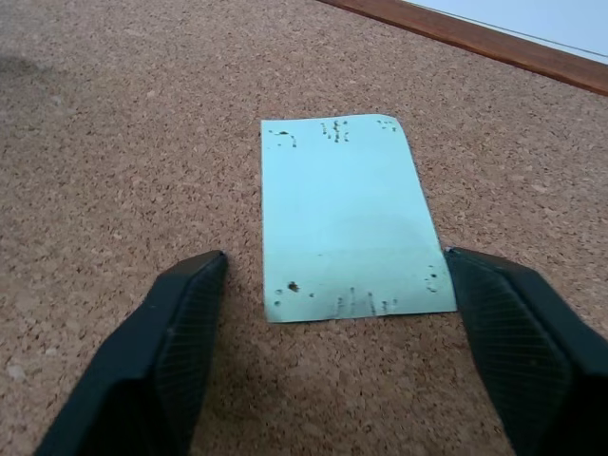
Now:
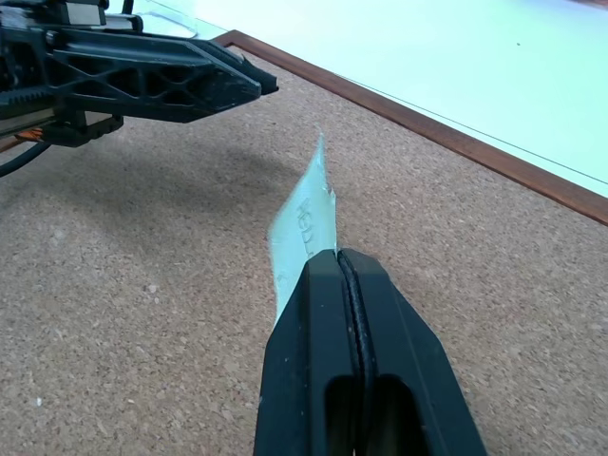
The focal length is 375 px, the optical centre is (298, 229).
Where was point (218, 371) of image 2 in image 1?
[6, 315]
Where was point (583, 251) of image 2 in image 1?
[498, 98]
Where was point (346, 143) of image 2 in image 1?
[205, 12]
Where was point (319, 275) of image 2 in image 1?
on the gripper
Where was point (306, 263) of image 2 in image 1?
on the gripper
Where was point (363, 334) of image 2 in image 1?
on the gripper
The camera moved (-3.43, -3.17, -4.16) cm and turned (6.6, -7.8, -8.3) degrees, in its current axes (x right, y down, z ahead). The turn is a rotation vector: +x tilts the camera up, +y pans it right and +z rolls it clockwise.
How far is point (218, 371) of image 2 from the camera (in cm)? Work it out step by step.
Match in image 1: (6, 315)
Lens distortion: small
With the camera's turn undone = (6, 315) rotated by (-6.6, 7.8, 8.3) degrees = (63, 314)
Parallax in x = 63 - 218 = -155 px
Pixels from centre = 63 - 298 = -235 px
Depth = (focal length * move right - pixels from centre * move ahead) / parallax = (375 * (-3.43) - (-235) * (-4.16)) / (-155) = (-1286.25 - 977.6) / (-155) = -2263.85 / (-155) = 14.6 cm
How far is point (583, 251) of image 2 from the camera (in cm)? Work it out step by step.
Match in image 1: (498, 98)
Lens distortion: small
With the camera's turn undone = (498, 98) rotated by (-6.6, 7.8, 8.3) degrees = (577, 171)
Parallax in y = 171 - 251 = -80 px
Pixels from centre = 171 - 229 = -58 px
Depth = (focal length * move down - pixels from centre * move ahead) / parallax = (375 * (-3.17) - (-58) * (-4.16)) / (-80) = (-1188.75 - 241.28) / (-80) = -1430.03 / (-80) = 17.9 cm
